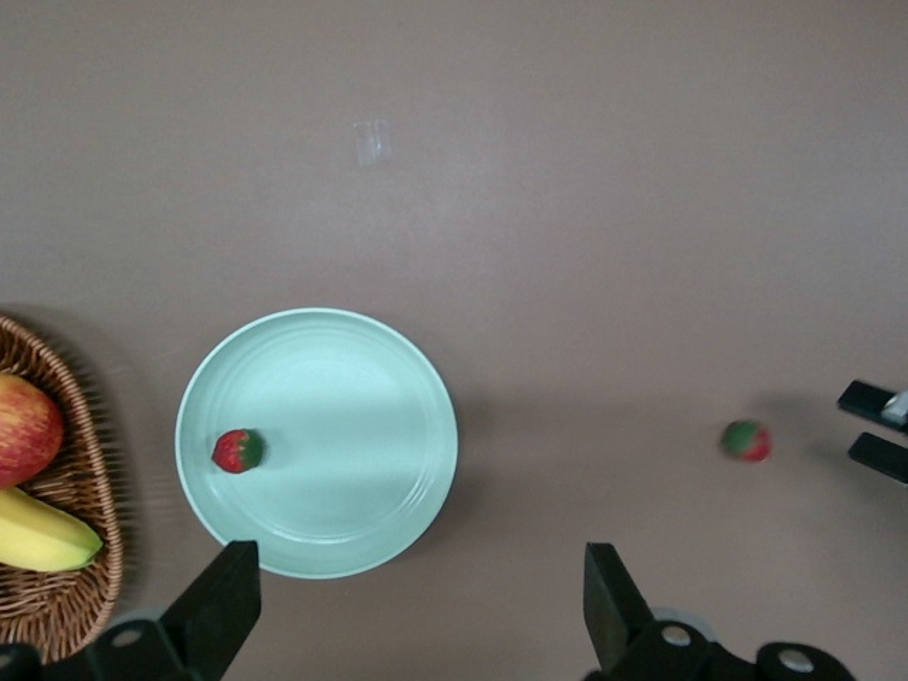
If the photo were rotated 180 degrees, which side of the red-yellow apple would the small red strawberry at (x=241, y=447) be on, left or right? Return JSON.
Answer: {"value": "left"}
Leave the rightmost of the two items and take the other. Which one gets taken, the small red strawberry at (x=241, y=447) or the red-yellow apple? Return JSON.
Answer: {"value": "the red-yellow apple"}
